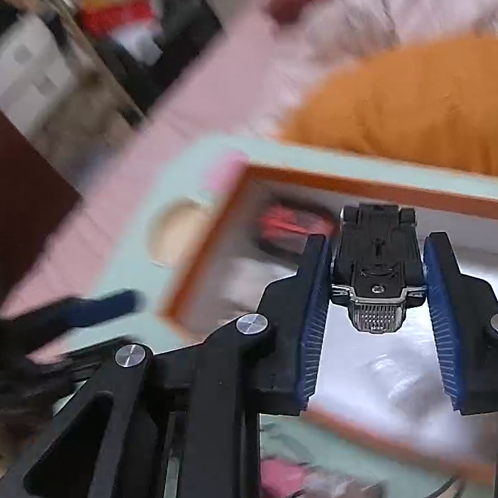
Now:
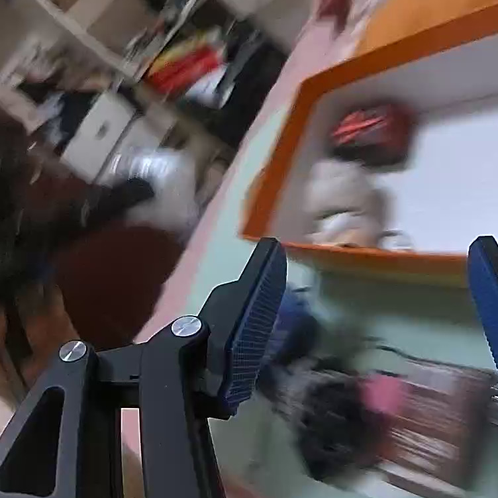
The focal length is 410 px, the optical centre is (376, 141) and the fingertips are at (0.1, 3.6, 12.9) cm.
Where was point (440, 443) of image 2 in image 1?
out of view
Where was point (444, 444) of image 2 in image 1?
out of view
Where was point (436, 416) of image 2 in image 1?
out of view
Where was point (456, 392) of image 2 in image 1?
[347, 494]
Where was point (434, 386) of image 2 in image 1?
[329, 488]
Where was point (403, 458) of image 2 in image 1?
out of view
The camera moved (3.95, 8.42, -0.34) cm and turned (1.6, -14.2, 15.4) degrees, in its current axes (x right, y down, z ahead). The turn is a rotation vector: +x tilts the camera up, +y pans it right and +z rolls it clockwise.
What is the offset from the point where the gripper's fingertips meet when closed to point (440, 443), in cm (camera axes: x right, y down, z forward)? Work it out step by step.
Same point in image 1: out of view, so can't triangulate
Depth by eye ≈ 14.0 cm
Right of the camera ≈ 2.8 cm
Down from the camera ≈ 13.1 cm
From the fingertips = (right, down, depth) - fingertips = (2.8, 13.1, 14.0) - (0.1, 3.6, 12.9) = (2.7, 9.5, 1.1) cm
Is that point where the fingertips would close? no
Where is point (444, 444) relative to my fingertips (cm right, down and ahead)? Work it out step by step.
Same point in image 1: out of view, so can't triangulate
Depth by eye ≈ 13.9 cm
Right of the camera ≈ 3.0 cm
Down from the camera ≈ 13.0 cm
From the fingertips = (right, down, depth) - fingertips = (3.0, 13.0, 13.9) - (0.1, 3.6, 12.9) = (2.9, 9.4, 1.0) cm
Is that point where the fingertips would close? no
